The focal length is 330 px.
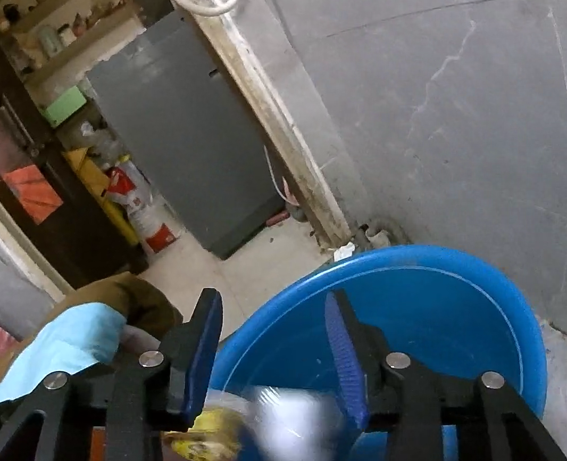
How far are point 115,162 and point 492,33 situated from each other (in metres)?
1.68

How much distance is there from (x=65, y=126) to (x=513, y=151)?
1849mm

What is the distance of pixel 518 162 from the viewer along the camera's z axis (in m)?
0.36

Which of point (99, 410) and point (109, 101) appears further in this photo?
point (109, 101)

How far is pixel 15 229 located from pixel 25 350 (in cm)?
53.5

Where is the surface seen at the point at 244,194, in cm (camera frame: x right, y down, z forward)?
(-14.2, -13.3, 118.4)

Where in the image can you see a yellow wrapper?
[210,441]

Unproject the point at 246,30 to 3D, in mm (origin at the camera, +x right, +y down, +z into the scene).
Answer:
(-80, -451, 636)

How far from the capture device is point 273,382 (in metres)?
0.31

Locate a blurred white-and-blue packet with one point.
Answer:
[298,438]

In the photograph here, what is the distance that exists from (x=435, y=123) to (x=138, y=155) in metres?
0.89

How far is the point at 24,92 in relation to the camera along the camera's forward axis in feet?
3.74

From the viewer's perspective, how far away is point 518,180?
382mm

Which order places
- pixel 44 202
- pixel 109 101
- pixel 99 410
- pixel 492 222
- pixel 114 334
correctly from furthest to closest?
pixel 44 202
pixel 109 101
pixel 492 222
pixel 114 334
pixel 99 410

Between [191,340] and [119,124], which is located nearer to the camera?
[191,340]

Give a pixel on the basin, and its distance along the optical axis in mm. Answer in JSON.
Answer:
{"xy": [457, 284], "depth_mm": 235}

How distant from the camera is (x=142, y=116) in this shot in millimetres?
938

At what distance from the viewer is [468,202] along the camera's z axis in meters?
0.52

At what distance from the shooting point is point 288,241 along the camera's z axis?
1.14m

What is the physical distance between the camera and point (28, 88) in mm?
1327
